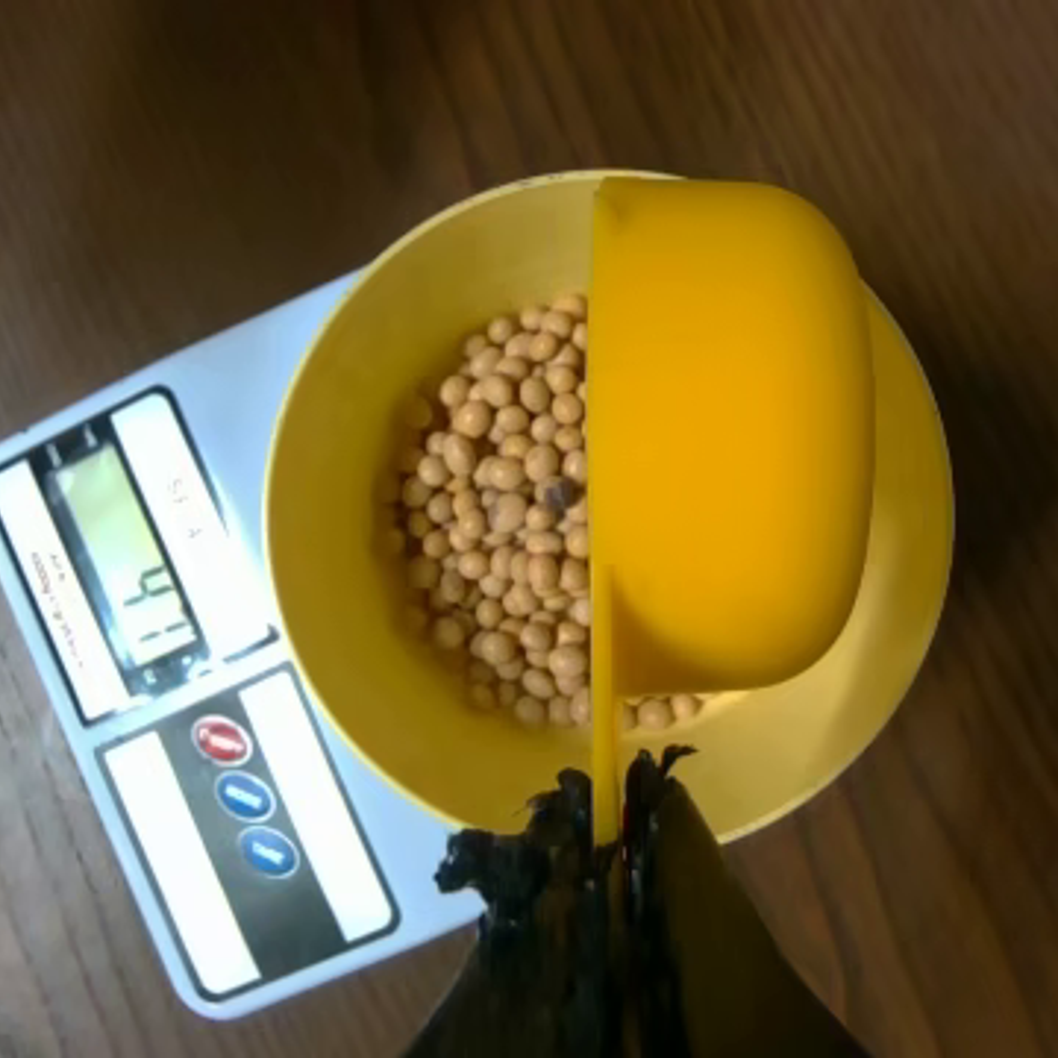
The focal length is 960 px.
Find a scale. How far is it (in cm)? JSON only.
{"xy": [277, 853], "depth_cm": 22.5}
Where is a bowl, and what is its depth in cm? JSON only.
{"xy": [492, 254], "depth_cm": 17.6}
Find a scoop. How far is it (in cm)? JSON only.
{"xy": [727, 324], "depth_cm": 9.8}
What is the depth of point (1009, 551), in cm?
24.6
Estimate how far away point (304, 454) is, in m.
0.169
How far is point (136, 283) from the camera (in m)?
0.249
